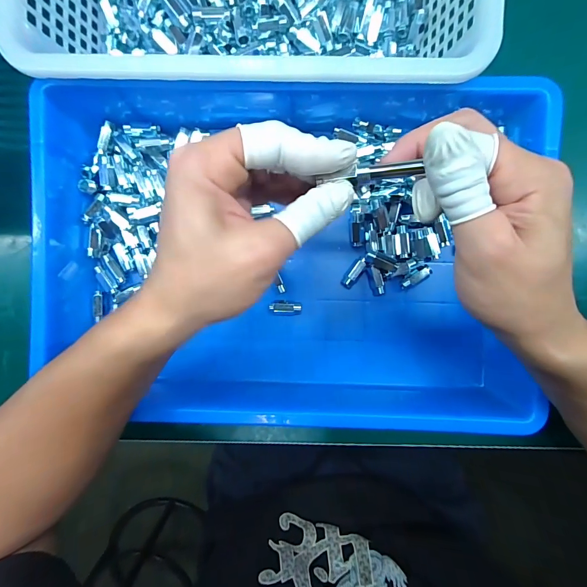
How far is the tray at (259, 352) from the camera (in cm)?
26.7
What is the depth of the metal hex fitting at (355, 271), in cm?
28.8
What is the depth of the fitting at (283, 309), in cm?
29.0
